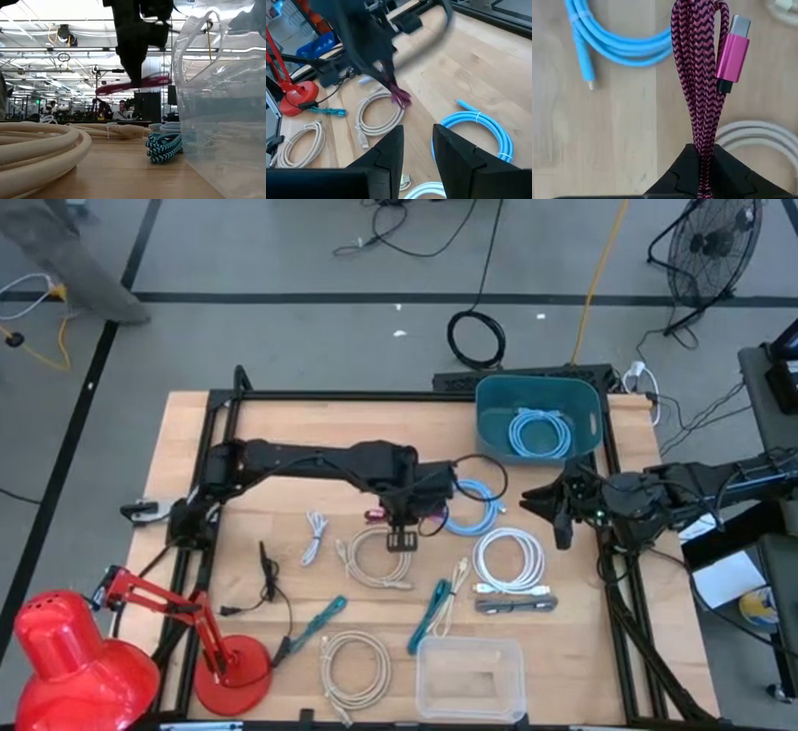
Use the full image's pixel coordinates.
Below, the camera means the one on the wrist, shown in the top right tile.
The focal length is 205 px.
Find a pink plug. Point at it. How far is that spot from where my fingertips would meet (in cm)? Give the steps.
Where the fingertips would meet: pixel (701, 151), depth ≈ 11.0 cm
Pink plug: pixel (732, 55), depth ≈ 8.4 cm
Ahead = object depth − fingertip depth = 8.4 − 11.0 = -2.6 cm
Right of the fingertips ≈ 1.0 cm
Down from the fingertips ≈ -4.4 cm
Total distance = √(ahead² + right² + down²) = √((-2.6)² + 1.0² + (-4.4)²) = 5.2 cm
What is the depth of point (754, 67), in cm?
20.1
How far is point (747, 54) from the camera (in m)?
0.200
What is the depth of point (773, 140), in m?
0.204
